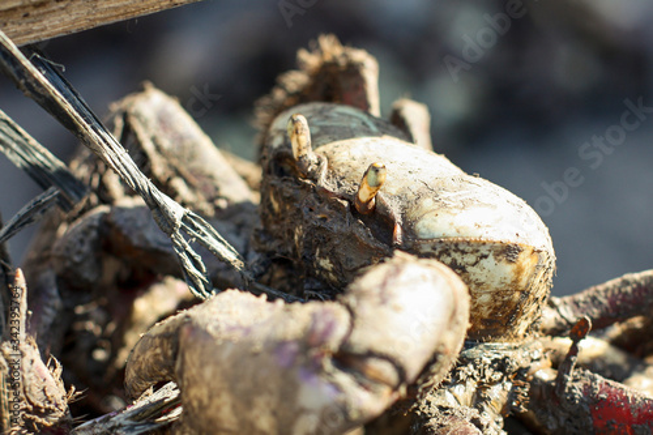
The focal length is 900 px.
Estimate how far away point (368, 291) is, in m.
0.16
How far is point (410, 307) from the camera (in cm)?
15.9
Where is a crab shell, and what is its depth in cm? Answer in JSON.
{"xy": [405, 216], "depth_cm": 19.1}
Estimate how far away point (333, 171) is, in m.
0.21
